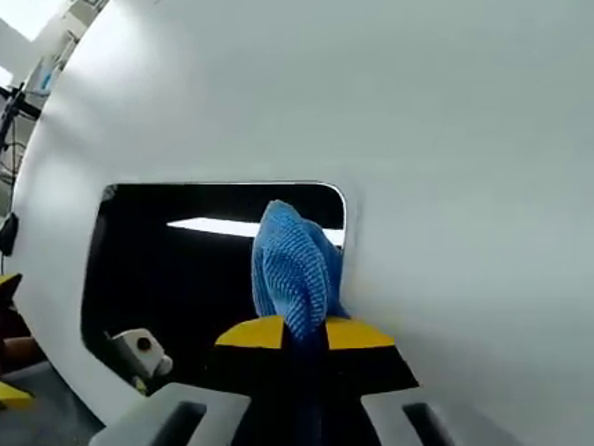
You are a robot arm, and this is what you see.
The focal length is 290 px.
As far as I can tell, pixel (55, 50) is 224.5 centimeters from the camera.
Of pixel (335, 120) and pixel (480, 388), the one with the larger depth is pixel (335, 120).
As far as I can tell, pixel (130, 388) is 17.5 centimeters from the camera.
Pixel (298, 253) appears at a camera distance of 10.3 centimeters.
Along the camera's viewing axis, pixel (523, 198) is 11.1 centimeters out.
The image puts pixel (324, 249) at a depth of 11.2 centimeters.
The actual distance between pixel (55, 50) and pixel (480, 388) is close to 445.3 centimeters.
